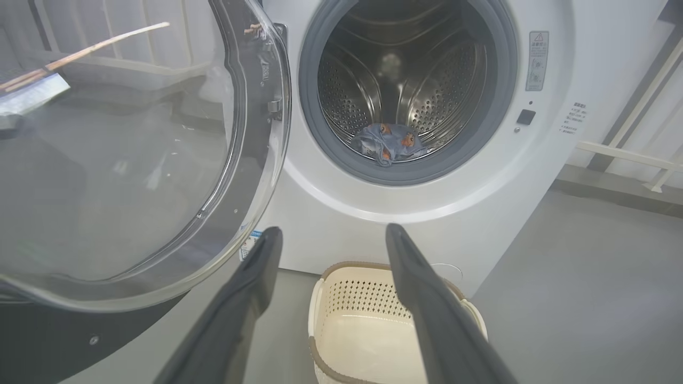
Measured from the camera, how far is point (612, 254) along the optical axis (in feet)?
2.672

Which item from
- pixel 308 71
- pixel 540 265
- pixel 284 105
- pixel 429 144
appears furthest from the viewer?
pixel 540 265

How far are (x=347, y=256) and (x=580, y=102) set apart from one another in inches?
18.11

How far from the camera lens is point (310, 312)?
38.2 cm

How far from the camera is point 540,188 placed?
1.390ft

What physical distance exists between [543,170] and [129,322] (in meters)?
0.563

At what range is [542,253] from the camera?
77.6 centimetres

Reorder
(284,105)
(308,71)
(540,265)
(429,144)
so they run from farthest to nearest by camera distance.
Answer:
1. (540,265)
2. (429,144)
3. (308,71)
4. (284,105)

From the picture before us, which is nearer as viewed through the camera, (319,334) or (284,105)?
(284,105)

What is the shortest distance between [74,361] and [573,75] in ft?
1.976

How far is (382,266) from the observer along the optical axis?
49.7 centimetres

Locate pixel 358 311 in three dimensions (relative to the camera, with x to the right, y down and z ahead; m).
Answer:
(0.036, 0.259, 0.537)

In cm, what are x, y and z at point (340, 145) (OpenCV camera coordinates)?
(-0.1, -7.1, 45.4)

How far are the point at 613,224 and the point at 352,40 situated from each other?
1.198m

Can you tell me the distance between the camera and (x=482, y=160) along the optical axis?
426 mm

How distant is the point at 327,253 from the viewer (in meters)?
0.546

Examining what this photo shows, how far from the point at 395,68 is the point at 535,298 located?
2.216 feet

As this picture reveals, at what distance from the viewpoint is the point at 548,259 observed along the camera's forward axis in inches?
29.73

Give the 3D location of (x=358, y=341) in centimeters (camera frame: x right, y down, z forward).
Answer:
(3.4, 30.0, 49.9)

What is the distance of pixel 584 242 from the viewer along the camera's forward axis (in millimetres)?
846

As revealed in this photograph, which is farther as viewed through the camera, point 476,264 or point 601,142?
point 601,142

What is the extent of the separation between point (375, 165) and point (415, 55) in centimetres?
34.0

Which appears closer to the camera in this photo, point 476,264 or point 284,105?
point 284,105
